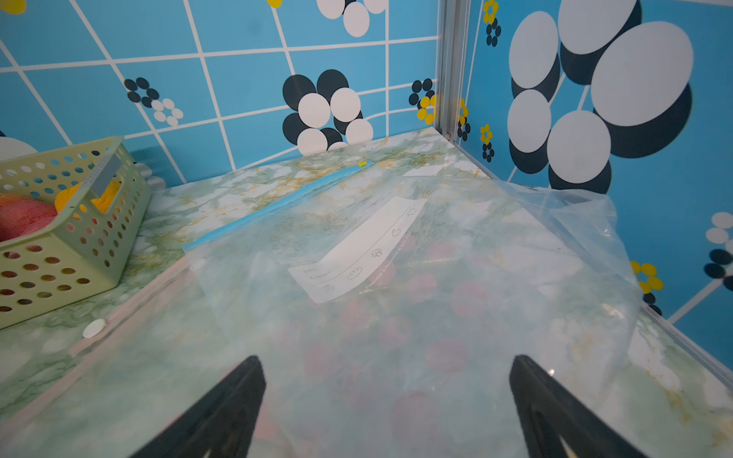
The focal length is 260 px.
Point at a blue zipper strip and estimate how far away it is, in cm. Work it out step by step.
Location: (278, 204)
Edge pixels: (184, 250), (370, 161)
Apparent size = √((370 − 184)² + (250 − 161)²) = 206 px
Physical size ≈ 27.8 cm
Depth = focal length × physical size / apparent size = 260 × 27.8 / 206 = 35.1 cm
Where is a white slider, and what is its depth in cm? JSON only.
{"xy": [94, 328], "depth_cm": 24.0}
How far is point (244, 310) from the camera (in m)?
0.242
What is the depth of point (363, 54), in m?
0.445
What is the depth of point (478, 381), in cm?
18.7
